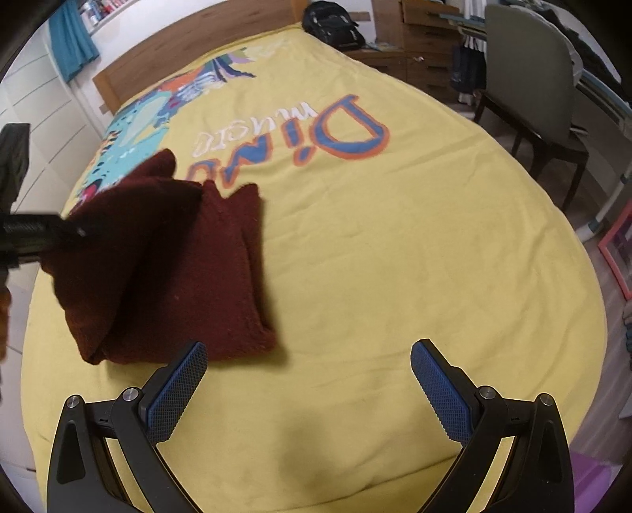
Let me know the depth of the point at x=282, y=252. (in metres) Around 0.26 m.
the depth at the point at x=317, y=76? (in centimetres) Its depth is about 57 cm.
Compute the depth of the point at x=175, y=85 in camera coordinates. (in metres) Estimated at 0.91 m.
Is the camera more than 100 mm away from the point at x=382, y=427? Yes.
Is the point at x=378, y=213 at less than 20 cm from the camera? No.
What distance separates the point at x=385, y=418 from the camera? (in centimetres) The point at x=385, y=418 sits about 17 cm away.
